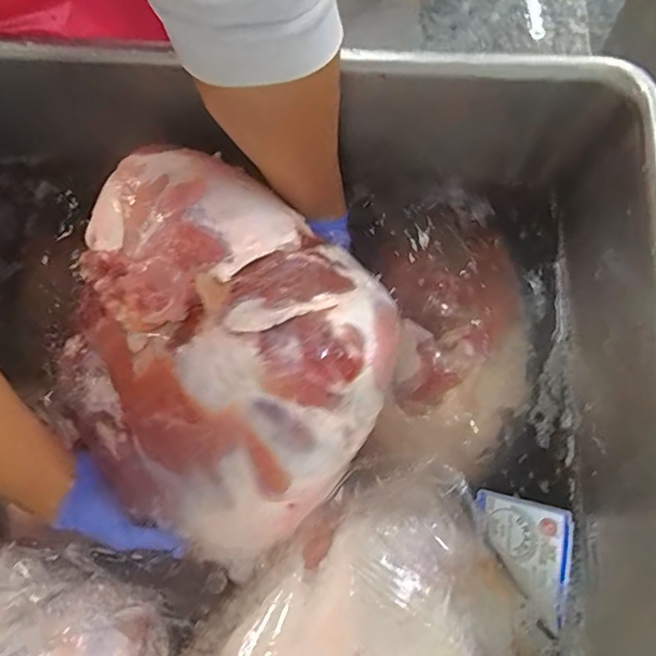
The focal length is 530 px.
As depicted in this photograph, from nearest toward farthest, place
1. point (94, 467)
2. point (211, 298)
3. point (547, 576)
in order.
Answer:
point (211, 298) < point (547, 576) < point (94, 467)

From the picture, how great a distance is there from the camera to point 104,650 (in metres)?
0.406

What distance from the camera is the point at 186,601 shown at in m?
0.428

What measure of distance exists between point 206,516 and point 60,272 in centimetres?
27.5

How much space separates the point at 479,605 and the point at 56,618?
0.333 metres

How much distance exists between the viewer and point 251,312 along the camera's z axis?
1.208ft

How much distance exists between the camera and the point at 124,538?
0.446m

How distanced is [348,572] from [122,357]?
0.253 meters

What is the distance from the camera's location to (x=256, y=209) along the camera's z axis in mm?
429

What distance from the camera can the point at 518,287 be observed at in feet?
1.650

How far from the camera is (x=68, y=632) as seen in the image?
1.352ft

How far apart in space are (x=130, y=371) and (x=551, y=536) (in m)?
0.367

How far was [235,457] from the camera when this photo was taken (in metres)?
0.393

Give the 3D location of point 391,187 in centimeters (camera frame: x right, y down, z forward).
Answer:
(6.4, -14.3, 53.8)

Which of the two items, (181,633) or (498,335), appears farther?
(498,335)

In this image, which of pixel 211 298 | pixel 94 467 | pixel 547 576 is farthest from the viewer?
pixel 94 467

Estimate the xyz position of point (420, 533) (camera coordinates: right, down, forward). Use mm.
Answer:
(74, 165, 427)

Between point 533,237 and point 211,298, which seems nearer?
point 211,298

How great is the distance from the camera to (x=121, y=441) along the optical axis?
1.523ft

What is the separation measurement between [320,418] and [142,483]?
18.2 cm

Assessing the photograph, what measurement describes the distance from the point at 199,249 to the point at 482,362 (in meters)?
0.275

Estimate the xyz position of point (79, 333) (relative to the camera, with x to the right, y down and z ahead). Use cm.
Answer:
(-23.3, 0.5, 49.8)

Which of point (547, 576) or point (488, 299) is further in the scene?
point (488, 299)
